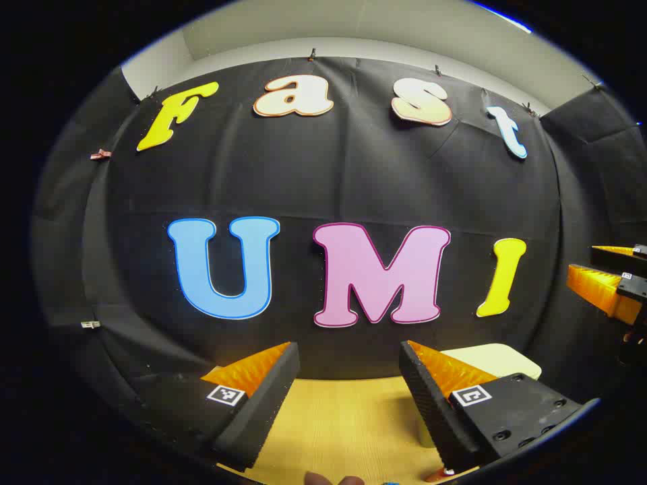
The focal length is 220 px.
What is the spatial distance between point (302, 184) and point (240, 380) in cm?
47.7

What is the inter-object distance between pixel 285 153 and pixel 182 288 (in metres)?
0.50

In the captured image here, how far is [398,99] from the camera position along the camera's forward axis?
47.9 cm

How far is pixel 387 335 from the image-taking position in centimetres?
53.3

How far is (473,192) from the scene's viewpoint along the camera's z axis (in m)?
0.48

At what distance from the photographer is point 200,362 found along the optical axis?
57.7 centimetres

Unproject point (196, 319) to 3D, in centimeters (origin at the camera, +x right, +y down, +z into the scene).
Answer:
(-38.7, 25.1, 52.7)

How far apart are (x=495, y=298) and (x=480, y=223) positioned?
267 mm

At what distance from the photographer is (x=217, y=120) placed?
1.619 ft

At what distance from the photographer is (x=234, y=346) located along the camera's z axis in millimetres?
546

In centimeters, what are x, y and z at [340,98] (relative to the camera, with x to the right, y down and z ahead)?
(3.1, -46.4, 48.6)

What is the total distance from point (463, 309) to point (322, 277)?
406 millimetres

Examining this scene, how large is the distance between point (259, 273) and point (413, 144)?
0.54m

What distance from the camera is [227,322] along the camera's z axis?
52.4cm

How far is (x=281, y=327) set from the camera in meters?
0.53

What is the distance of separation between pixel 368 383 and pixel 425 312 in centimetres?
37.1

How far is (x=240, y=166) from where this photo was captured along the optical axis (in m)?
0.49

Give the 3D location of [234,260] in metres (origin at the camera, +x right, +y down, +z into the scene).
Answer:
(-0.221, 0.047, 0.499)
